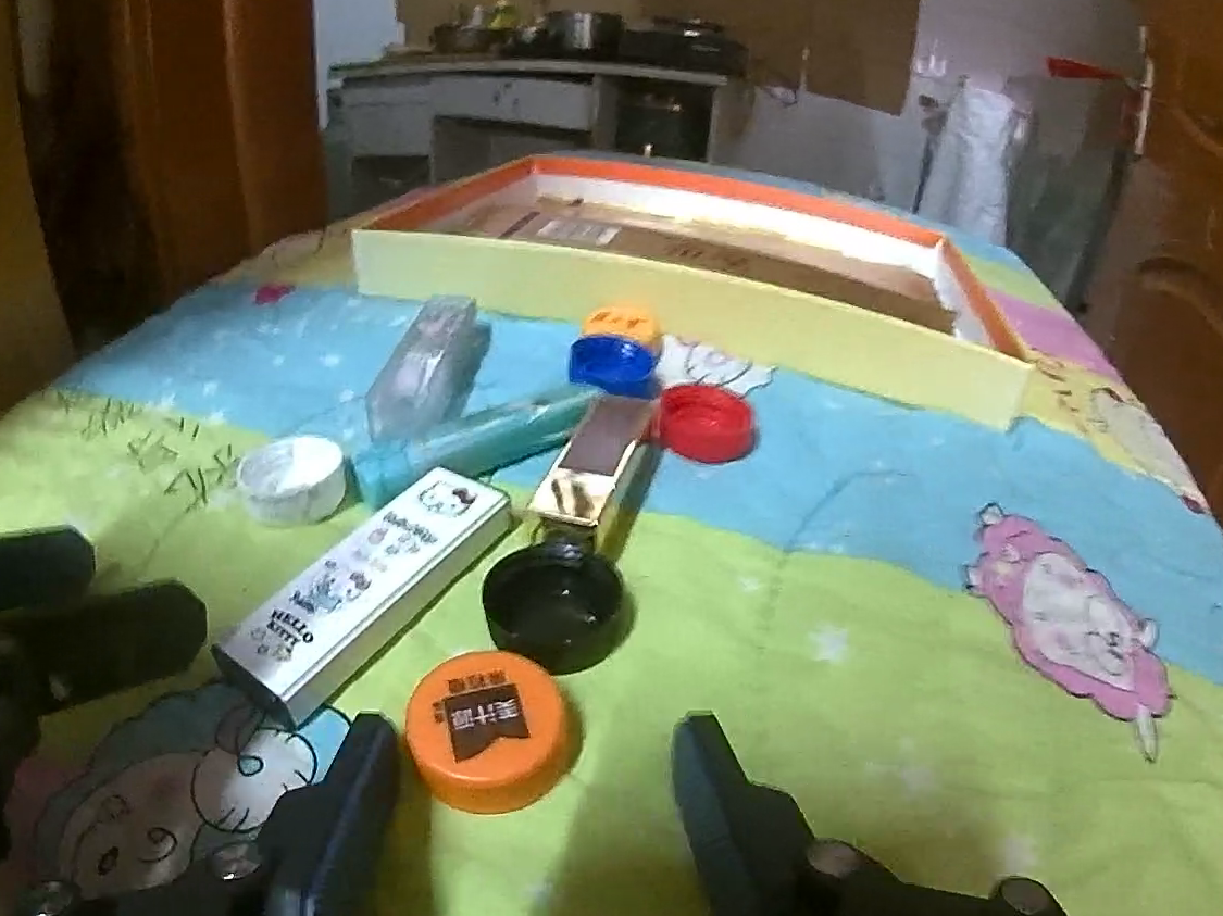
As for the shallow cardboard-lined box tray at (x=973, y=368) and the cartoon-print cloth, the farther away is the shallow cardboard-lined box tray.
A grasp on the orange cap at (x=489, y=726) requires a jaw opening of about 1.1 in.
